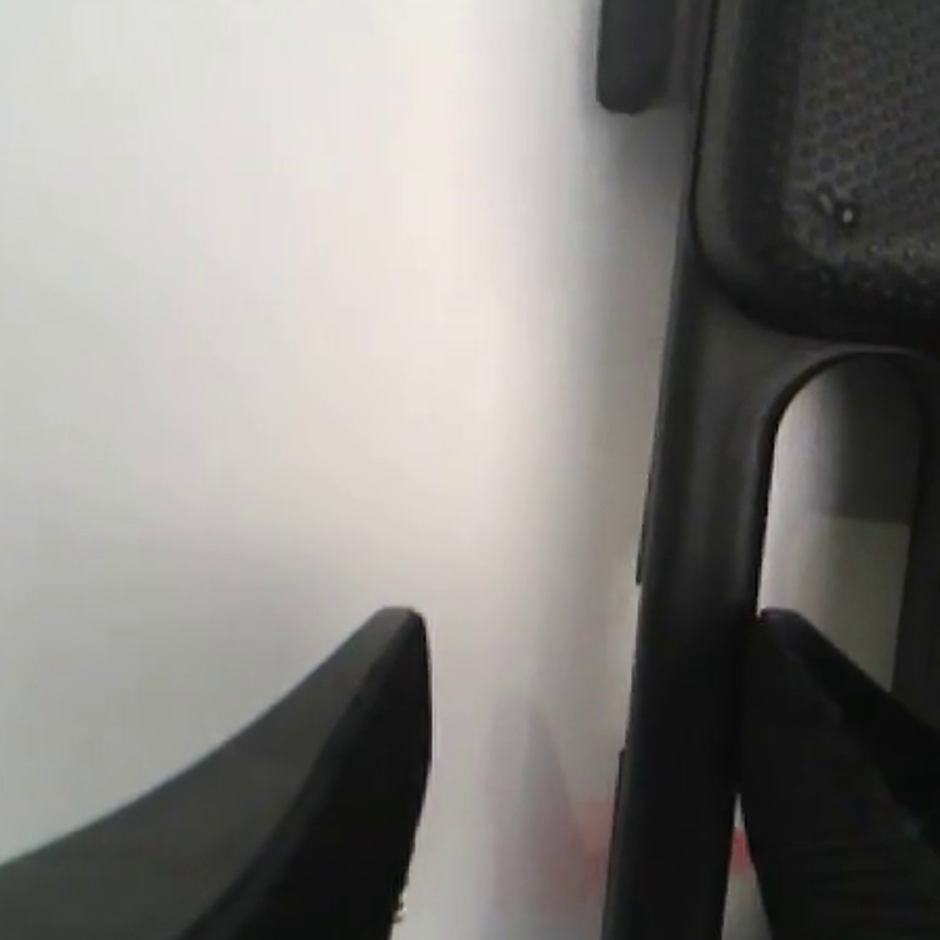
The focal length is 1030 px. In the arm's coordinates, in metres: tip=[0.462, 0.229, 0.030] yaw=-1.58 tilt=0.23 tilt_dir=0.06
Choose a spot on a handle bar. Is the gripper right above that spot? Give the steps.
Handle bar: pixel (699, 620)
Where the gripper would land: (582, 630)
Gap right in the picture ≈ 0.012 m
Gap up in the picture ≈ 0.014 m
Picture right, in the arm's axes = (cos(yaw), sin(yaw)) = (cos(-1.58), sin(-1.58)) = (-0.009, -1.000)
Picture up, in the arm's axes = (-sin(yaw), cos(yaw)) = (1.000, -0.009)
Move = gap right × picture right + gap up × picture up = 0.012 × (-0.009, -1.000) + 0.014 × (1.000, -0.009) = (0.014, -0.012) m
Target = tip + move = (0.462, 0.229) + (0.014, -0.012) = (0.476, 0.217) m
Distance to move = √(0.014² + (-0.012)²) = 0.018 m
Lined up (within 0.02 m)? 0.018 < 0.02, so yes
